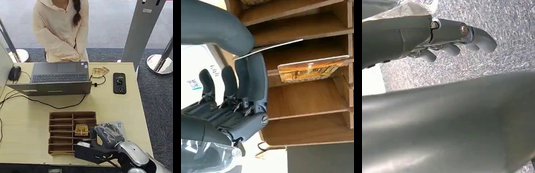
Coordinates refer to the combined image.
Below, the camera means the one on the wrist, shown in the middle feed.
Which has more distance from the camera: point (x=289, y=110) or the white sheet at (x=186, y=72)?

The white sheet at (x=186, y=72)

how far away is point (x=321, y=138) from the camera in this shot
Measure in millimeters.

Approximately 180mm

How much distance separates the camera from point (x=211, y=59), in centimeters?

Approximately 23.3cm

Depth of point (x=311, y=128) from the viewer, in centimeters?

Approximately 19.2cm

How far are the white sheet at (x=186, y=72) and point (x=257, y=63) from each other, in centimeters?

Approximately 17.2cm

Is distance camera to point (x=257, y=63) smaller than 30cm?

Yes

